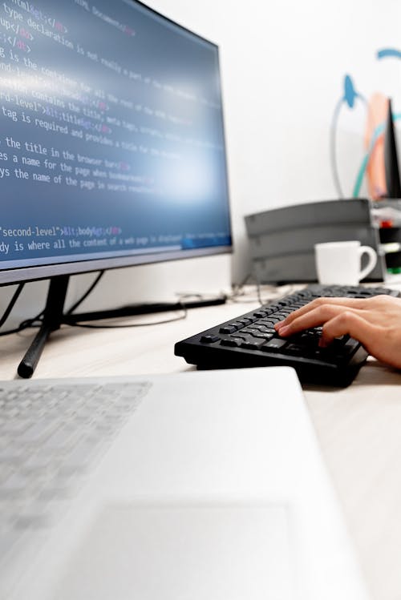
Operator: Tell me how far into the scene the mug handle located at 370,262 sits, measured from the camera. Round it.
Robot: around 145 cm
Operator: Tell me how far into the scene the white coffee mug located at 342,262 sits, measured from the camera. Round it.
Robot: around 136 cm
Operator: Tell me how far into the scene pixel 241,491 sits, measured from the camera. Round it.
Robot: around 58 cm
